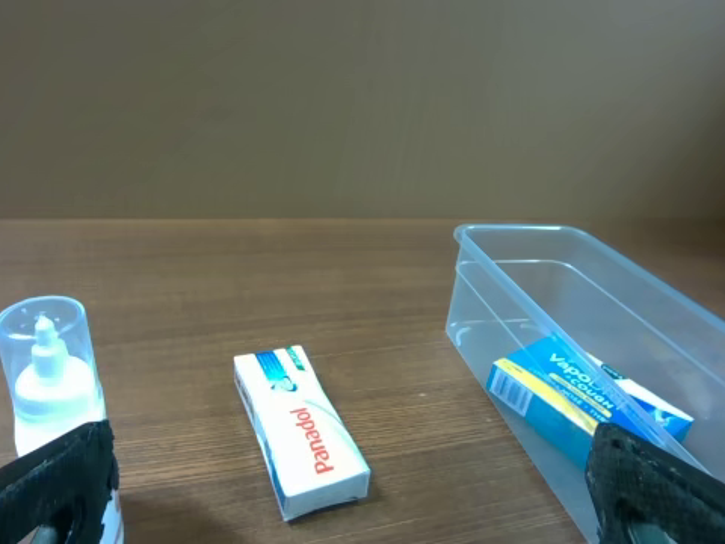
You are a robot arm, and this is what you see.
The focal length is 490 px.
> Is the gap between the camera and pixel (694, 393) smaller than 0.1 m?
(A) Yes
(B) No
B
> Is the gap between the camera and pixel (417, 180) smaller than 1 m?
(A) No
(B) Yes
B
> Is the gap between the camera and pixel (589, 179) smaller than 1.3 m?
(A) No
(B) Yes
B
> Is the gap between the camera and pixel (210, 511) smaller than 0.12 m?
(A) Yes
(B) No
B
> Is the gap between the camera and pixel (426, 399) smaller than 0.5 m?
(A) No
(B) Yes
B
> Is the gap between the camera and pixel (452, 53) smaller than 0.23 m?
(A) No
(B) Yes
A
